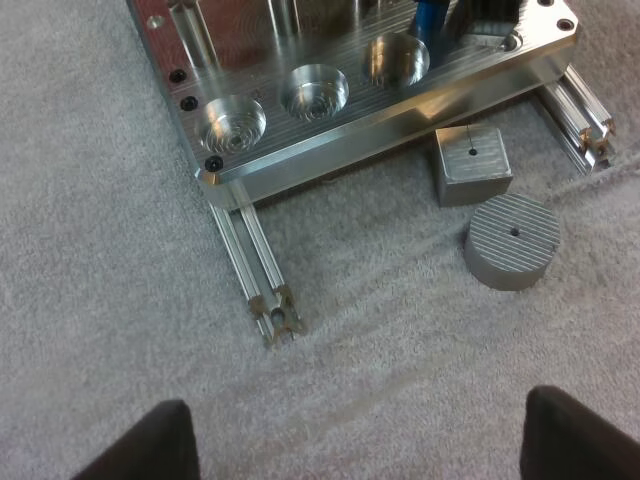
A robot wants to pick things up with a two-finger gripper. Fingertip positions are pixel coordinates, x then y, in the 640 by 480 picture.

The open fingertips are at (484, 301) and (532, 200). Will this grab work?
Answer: Yes

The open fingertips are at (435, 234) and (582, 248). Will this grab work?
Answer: Yes

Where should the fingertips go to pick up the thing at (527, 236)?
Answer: [[449, 224], [565, 273]]

